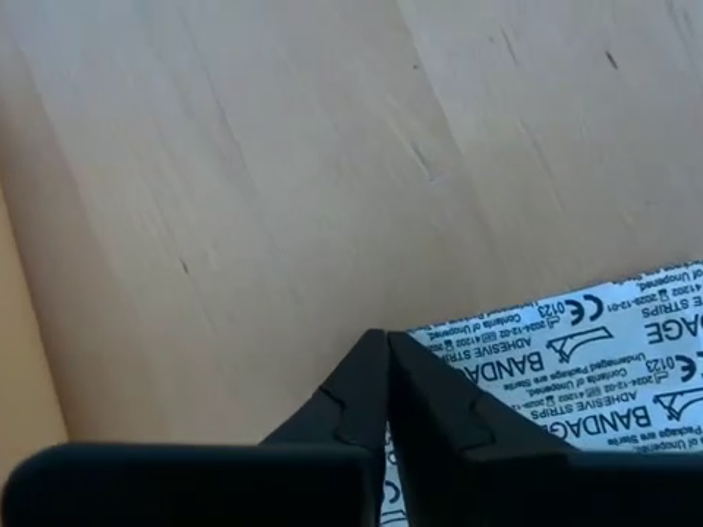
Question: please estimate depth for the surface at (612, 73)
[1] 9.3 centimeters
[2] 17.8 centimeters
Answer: 1

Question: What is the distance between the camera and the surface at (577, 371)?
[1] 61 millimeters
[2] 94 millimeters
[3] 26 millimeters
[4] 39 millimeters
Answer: 2

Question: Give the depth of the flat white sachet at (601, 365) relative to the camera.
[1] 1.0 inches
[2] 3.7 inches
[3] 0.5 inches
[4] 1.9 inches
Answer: 2

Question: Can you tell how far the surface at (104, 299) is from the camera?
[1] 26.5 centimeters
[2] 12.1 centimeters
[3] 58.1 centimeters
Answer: 2

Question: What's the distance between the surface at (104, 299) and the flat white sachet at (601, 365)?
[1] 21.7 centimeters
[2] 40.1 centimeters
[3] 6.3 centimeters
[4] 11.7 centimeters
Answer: 4

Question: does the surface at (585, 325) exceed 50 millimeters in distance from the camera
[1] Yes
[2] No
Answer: 1

